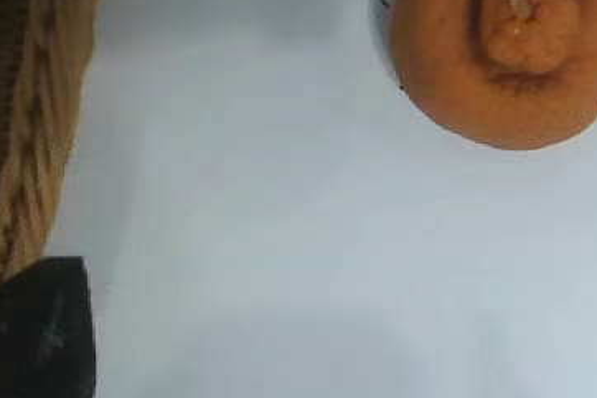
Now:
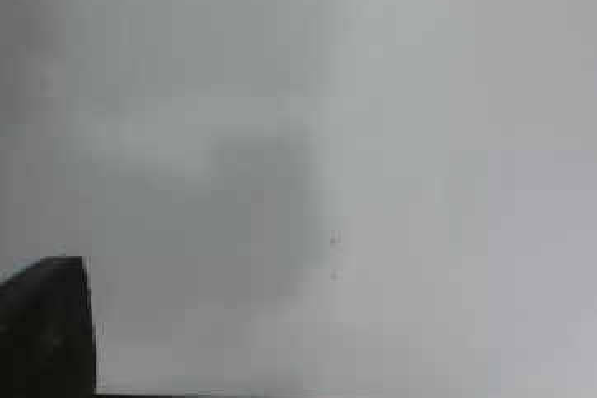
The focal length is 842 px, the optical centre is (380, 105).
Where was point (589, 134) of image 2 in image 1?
out of view
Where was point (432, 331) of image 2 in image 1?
out of view
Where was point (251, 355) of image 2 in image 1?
out of view
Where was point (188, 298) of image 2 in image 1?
out of view
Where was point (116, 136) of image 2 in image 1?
out of view
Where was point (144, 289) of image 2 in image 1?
out of view
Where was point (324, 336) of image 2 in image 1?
out of view
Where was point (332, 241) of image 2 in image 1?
out of view
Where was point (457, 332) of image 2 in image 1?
out of view
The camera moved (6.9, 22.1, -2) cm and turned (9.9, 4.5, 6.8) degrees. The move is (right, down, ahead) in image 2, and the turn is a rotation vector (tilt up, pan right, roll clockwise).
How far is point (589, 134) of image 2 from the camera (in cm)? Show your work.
Same point in image 1: out of view, so can't triangulate
Depth by eye ≈ 32.4 cm
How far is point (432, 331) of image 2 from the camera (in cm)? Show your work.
Same point in image 1: out of view, so can't triangulate
Depth by eye ≈ 31.8 cm
